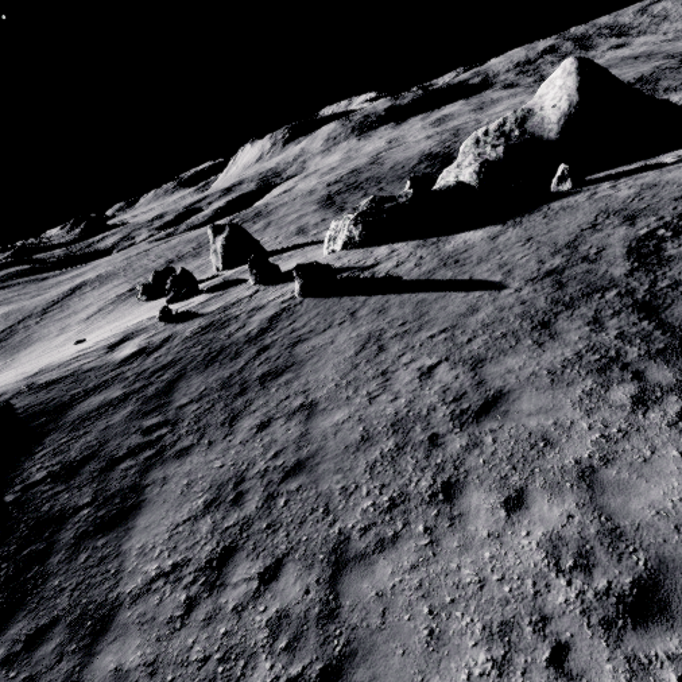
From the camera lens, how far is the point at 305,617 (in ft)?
19.7

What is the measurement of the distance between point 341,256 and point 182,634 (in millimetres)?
18726

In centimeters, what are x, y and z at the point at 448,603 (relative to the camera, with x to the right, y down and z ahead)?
(146, 360, 578)

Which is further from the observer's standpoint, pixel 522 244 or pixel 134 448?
pixel 522 244

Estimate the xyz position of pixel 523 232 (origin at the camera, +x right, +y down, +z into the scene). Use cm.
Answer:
(693, -408, 1755)

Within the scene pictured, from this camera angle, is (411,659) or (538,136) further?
(538,136)

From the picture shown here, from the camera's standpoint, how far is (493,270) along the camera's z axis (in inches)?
588

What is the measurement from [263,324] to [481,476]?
10522 millimetres

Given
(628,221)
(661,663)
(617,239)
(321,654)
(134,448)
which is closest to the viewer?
(661,663)

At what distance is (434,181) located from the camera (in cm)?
3797

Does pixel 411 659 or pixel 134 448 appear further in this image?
pixel 134 448

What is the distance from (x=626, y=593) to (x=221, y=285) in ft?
73.5

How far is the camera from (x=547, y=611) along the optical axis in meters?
5.43

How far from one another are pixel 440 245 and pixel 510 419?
11.8 meters

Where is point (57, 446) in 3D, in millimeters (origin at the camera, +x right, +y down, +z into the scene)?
(-8126, 3034, 11533)

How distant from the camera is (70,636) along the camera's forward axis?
6476 millimetres

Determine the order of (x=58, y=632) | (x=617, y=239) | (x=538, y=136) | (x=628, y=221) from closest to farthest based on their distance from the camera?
(x=58, y=632) < (x=617, y=239) < (x=628, y=221) < (x=538, y=136)

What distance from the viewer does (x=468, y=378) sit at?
33.1ft

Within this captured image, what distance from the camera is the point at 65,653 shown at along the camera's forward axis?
6252 mm

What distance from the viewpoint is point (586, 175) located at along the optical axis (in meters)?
26.6

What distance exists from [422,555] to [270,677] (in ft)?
8.93

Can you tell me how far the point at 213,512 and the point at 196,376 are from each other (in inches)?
246

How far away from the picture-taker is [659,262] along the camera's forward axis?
1258 centimetres
